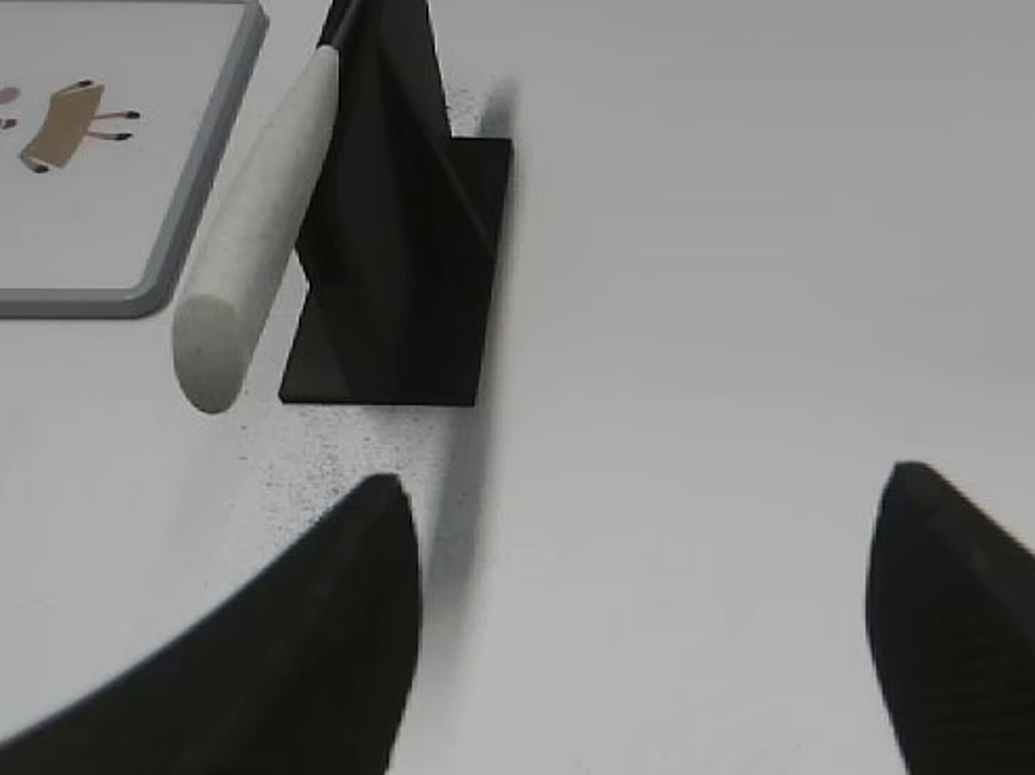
Query: Not the length, the width: how wide is the handle?
Result: ~22 mm
Query: Of the two, the stand and the handle, which is closest to the camera?
Result: the handle
